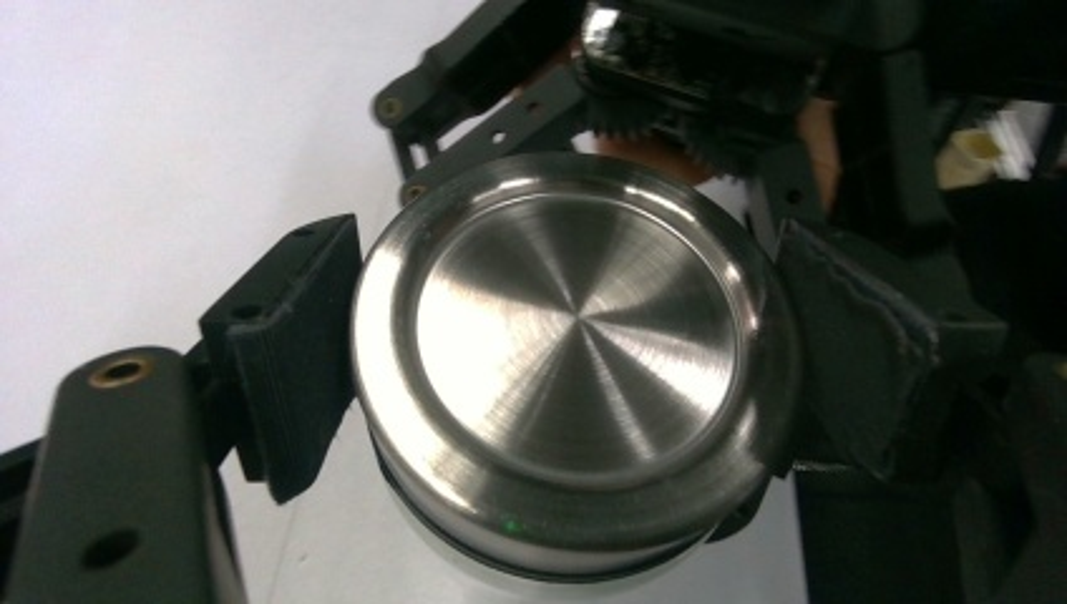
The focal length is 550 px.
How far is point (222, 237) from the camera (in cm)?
27.8
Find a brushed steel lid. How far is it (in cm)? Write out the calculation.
Pixel: (575, 341)
Endpoints: (384, 457), (768, 264)
Size in the image = √((768 - 384)² + (457 - 264)²) = 430 px
Actual size ≈ 6.8 cm
Depth = focal length · actual size / size in the image = 550 · 6.8 / 430 = 8.7 cm
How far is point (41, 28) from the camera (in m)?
0.358
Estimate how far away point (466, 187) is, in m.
0.095
